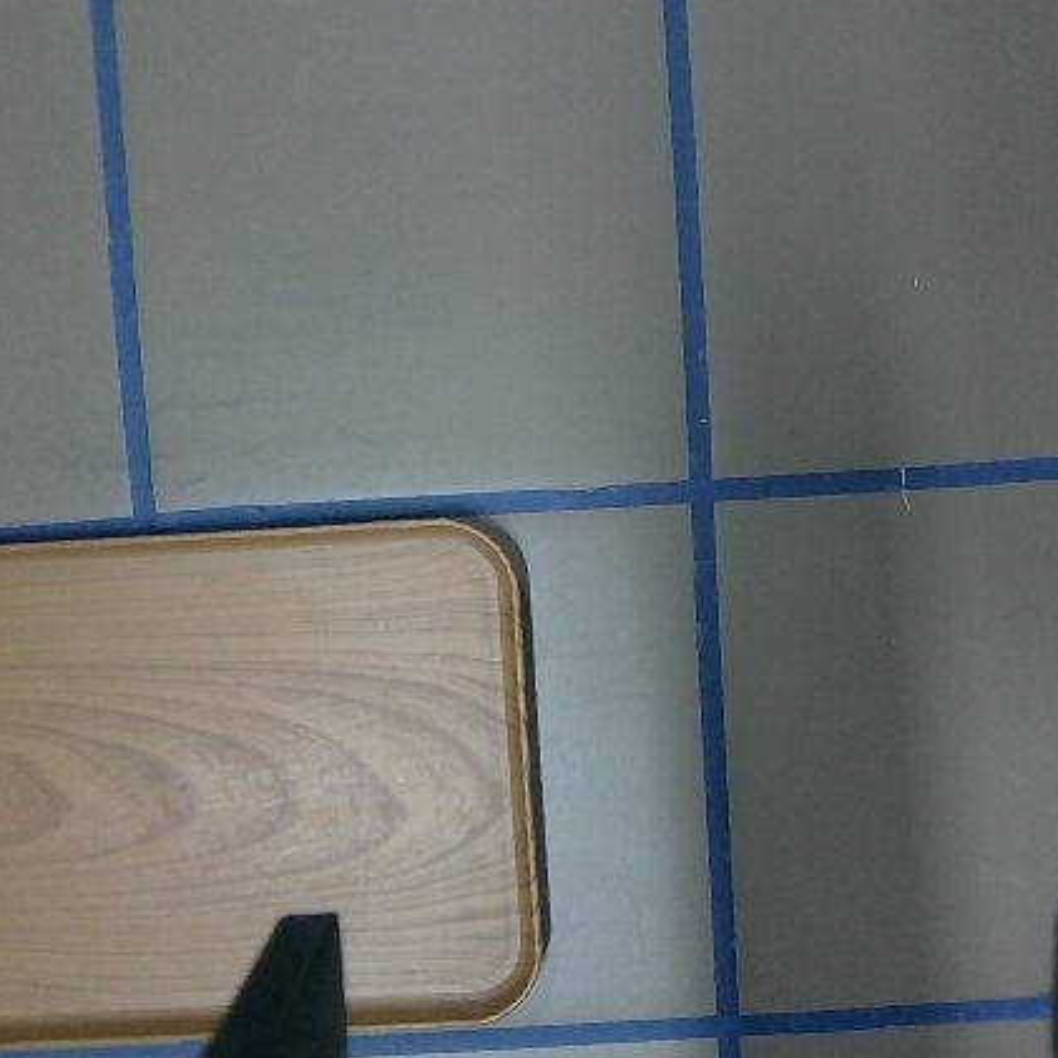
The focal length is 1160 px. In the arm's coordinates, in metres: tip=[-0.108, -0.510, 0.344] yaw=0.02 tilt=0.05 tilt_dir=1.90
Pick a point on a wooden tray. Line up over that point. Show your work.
Wooden tray: at (109, 755)
Where the gripper would land: (641, 604)
Error right in the image ≈ -0.235 m
Error up in the image ≈ -0.064 m
Image right, in the arm's axes = (cos(yaw), sin(yaw)) = (cos(0.02), sin(0.02)) = (1.000, 0.020)
Image up, in the arm's axes = (-sin(yaw), cos(yaw)) = (-0.020, 1.000)
Move = error right * image right + error up * image up = -0.235 * (1.000, 0.020) + (-0.064) * (-0.020, 1.000) = (-0.234, -0.069) m
Target = tip + move = (-0.108, -0.510) + (-0.234, -0.069) = (-0.342, -0.579) m
Length of the move = sqrt((-0.234)^2 + (-0.069)^2) = 0.244 m
Lined up before moving (within 0.02 m)? 0.244 >= 0.02, so no
